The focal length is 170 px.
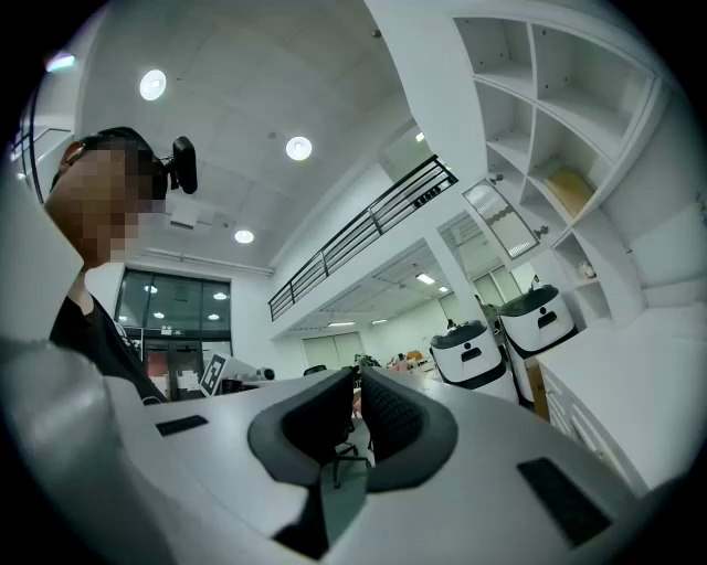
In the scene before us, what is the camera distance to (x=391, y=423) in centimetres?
7.2

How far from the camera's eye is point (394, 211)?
117.98 inches

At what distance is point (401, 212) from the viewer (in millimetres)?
2885

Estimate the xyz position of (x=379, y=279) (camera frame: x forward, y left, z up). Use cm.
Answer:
(392.4, -57.3, 11.9)

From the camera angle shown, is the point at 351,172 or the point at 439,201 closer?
the point at 439,201

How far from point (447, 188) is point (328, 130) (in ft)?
9.320

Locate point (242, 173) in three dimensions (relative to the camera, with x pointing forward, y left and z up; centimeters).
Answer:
(310.4, 270.5, 266.7)

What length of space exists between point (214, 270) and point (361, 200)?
17.940 ft

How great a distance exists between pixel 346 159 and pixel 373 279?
3082 millimetres

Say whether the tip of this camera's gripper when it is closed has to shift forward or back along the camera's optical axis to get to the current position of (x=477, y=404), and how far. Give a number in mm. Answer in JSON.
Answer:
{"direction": "back", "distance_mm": 55}

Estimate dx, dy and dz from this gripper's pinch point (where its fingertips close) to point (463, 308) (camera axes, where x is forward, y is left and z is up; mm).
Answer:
(1841, -1420, -257)

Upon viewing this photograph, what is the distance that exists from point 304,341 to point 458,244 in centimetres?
605.8

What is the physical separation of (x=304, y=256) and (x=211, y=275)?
3481mm

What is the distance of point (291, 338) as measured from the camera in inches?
230.66

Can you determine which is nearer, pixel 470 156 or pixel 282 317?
pixel 470 156

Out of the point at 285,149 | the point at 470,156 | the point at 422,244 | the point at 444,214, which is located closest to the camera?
the point at 470,156

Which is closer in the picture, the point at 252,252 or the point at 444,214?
the point at 444,214

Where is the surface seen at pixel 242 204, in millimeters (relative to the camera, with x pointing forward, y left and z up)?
(3748, 3052, 2171)

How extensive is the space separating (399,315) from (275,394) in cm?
695.7

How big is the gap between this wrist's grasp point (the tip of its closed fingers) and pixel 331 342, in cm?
742.7

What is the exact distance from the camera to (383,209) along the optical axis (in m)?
3.151

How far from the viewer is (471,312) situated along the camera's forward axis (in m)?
1.879

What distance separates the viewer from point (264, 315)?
5.548 m

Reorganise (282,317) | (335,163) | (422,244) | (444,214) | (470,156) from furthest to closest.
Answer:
1. (282,317)
2. (335,163)
3. (422,244)
4. (444,214)
5. (470,156)

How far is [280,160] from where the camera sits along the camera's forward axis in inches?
124.49

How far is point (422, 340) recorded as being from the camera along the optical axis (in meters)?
5.828

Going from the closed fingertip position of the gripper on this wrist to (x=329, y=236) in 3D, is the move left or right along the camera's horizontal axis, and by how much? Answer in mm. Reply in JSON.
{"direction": "left", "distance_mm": 673}
